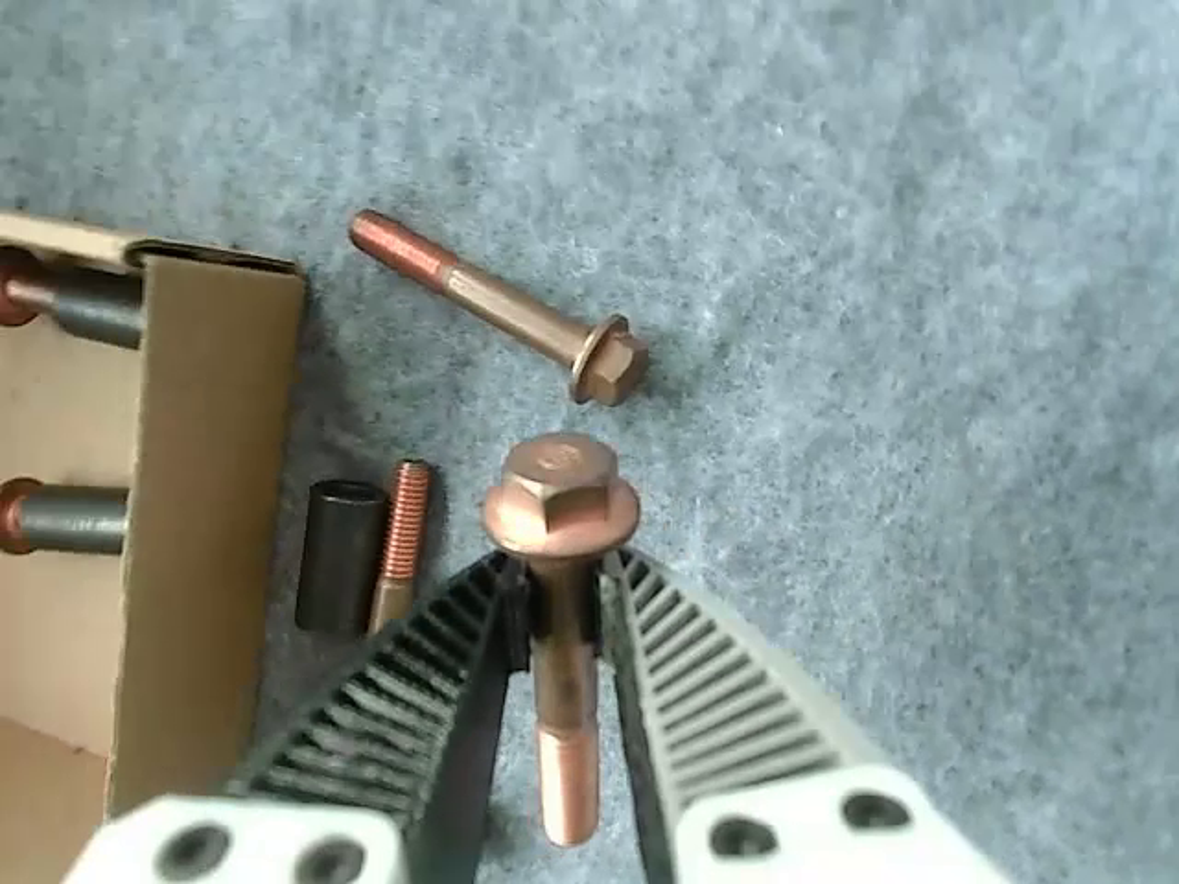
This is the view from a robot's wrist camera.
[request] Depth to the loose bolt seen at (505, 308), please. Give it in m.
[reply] The loose bolt seen at (505, 308) sits about 0.180 metres away.
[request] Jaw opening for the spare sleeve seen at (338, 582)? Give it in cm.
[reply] Around 1.8 centimetres, I'd say.
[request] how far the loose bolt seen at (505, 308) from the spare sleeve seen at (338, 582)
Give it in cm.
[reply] Straight line: 7.5 centimetres.
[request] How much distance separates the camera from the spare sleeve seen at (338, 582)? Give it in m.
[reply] Maybe 0.194 metres.
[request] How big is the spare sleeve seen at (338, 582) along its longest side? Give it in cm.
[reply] close to 3.7 centimetres
